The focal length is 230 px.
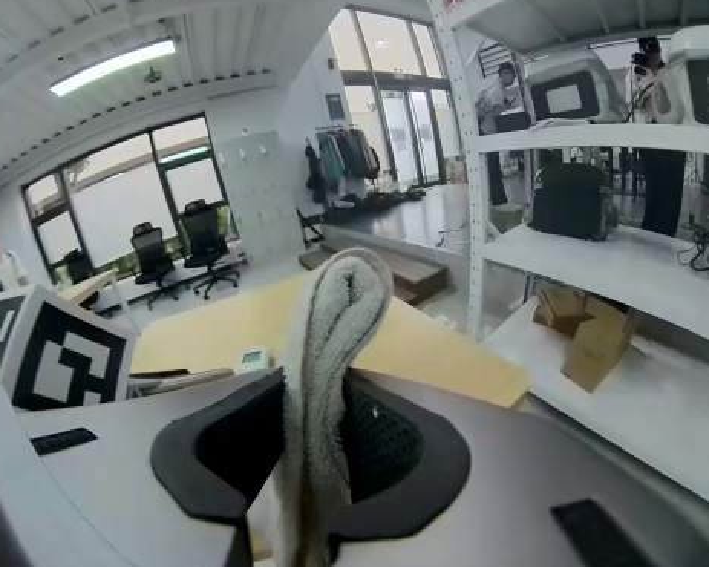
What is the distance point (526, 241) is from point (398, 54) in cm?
568.4

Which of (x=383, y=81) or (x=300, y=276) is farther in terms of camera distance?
(x=383, y=81)

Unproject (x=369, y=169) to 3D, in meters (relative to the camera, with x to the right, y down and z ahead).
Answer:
(0.276, -1.746, 3.328)

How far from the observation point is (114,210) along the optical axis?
2.245m

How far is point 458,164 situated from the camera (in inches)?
202.40

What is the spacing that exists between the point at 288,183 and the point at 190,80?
2.055 meters

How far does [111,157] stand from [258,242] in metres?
2.759

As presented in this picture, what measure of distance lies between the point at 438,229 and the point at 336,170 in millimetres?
1810

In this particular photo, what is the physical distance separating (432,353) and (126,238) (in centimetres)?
422.0

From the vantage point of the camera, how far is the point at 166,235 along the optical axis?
2.785 m

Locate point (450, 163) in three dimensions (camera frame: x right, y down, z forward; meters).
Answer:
(2.468, -2.883, 5.173)

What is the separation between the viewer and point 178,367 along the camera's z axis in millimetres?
343

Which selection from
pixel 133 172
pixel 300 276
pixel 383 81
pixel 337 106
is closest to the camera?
pixel 300 276

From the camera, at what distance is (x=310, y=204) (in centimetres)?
353.4

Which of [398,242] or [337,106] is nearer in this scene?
[398,242]

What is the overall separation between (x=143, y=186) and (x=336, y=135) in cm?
308.9

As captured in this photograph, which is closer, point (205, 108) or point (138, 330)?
point (138, 330)

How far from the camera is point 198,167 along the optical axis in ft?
9.073

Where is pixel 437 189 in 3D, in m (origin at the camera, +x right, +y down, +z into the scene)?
(1.787, -1.934, 4.594)

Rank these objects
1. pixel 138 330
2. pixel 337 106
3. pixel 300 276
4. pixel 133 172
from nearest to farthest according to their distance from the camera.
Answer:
pixel 300 276 < pixel 138 330 < pixel 133 172 < pixel 337 106

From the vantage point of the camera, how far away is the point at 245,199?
8.924 ft

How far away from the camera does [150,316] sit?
2120mm

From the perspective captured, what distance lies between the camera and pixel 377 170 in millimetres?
3439
